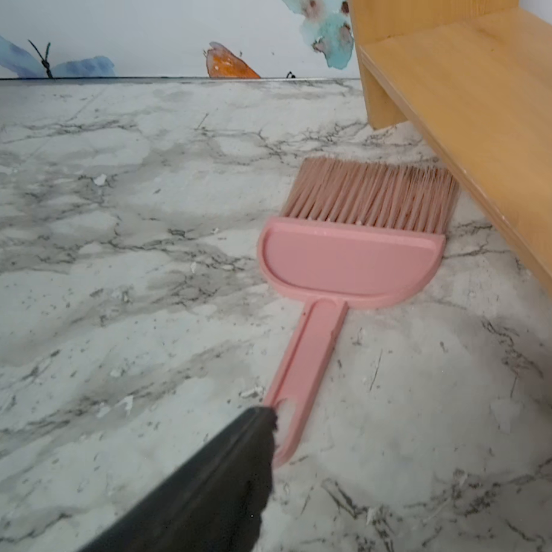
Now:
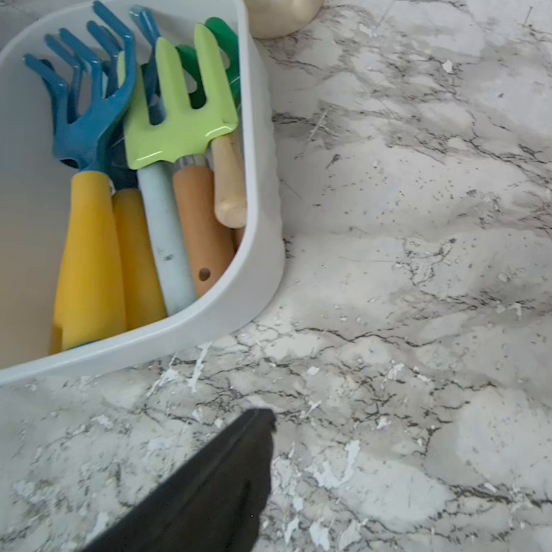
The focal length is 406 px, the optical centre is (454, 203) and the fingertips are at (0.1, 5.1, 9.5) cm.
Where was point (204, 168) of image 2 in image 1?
out of view
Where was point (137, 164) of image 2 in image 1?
out of view
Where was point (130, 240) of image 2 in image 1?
out of view
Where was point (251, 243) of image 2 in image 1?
out of view
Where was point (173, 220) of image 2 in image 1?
out of view
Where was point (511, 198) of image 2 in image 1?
[147, 284]
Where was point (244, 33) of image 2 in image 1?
out of view
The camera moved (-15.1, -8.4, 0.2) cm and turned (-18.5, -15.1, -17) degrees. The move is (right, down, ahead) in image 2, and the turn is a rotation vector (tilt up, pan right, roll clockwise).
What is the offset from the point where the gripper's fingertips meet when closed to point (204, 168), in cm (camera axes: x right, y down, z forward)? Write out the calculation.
Same point in image 1: out of view, so can't triangulate
Depth by eye ≈ 24.3 cm
Right of the camera = (x − centre x) × depth / focal length = (204 − 454) × 24.3 / 406 = -15.0 cm
Down from the camera = (y − centre y) × depth / focal length = (168 − 203) × 24.3 / 406 = -2.1 cm
Offset = (right, down, depth) − fingertips = (-15.0, -2.1, 24.3) − (0.1, 5.1, 9.5) = (-15.1, -7.2, 14.8) cm
Would the fingertips close on that exact spot? no
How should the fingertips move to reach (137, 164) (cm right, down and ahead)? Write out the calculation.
Same point in image 1: out of view, so can't triangulate
Depth by eye ≈ 24.3 cm
Right of the camera = (x − centre x) × depth / focal length = (137 − 454) × 24.3 / 406 = -19.0 cm
Down from the camera = (y − centre y) × depth / focal length = (164 − 203) × 24.3 / 406 = -2.3 cm
Offset = (right, down, depth) − fingertips = (-19.0, -2.3, 24.3) − (0.1, 5.1, 9.5) = (-19.1, -7.4, 14.8) cm
Would the fingertips close on that exact spot? no
